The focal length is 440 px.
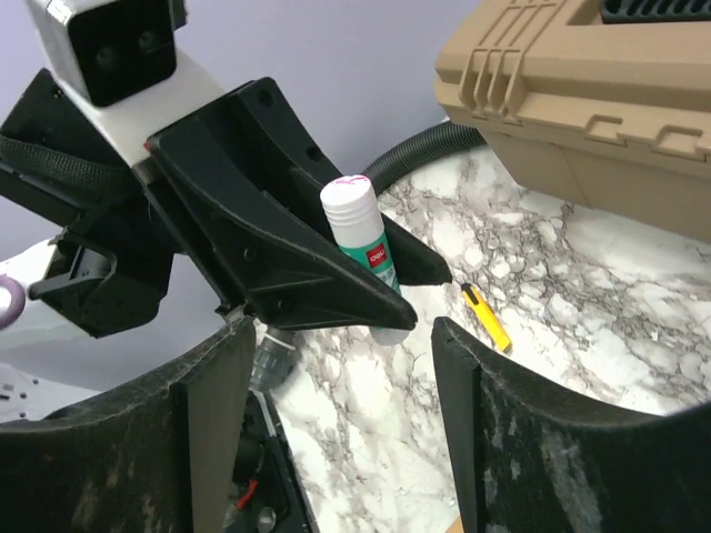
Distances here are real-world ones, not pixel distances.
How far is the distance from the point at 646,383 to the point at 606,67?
10.29 inches

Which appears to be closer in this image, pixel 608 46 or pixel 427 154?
pixel 608 46

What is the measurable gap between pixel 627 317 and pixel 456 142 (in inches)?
13.63

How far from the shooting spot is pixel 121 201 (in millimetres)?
235

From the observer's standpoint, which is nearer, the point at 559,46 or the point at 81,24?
the point at 81,24

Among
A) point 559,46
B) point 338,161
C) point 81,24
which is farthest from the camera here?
point 338,161

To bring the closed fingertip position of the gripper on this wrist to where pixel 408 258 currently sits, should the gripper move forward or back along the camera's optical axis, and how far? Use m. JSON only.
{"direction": "forward", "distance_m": 0.032}

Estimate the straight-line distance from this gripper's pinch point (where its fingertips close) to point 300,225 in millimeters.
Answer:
46

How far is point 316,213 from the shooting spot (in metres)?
0.196

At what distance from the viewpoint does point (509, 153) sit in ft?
1.556

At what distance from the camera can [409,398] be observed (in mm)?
508

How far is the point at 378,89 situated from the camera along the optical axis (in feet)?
2.266

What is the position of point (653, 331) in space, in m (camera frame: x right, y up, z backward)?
(0.264, -0.055, -0.386)

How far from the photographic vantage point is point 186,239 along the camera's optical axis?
191 mm

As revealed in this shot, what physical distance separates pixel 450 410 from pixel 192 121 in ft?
0.470

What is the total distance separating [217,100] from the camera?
7.43 inches

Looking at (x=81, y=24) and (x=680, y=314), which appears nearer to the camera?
(x=81, y=24)

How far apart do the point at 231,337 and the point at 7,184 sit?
19.1cm

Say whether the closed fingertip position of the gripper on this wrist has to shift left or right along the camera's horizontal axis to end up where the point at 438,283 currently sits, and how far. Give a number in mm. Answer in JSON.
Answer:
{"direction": "right", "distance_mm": 39}

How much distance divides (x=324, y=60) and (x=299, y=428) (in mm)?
525

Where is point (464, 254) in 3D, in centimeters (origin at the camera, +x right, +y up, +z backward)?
(13.6, 1.9, -55.8)

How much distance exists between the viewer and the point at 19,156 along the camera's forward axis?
205 mm

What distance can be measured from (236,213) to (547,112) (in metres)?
0.275

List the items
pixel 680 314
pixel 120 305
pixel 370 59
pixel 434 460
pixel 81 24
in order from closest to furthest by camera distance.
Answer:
pixel 81 24 < pixel 120 305 < pixel 680 314 < pixel 434 460 < pixel 370 59

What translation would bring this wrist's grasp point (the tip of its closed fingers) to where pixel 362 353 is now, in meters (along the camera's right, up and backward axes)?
(0.011, -0.093, -0.436)

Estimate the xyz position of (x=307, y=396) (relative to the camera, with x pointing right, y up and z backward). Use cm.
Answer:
(-7.2, -17.8, -60.8)

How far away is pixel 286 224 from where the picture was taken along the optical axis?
0.557 ft
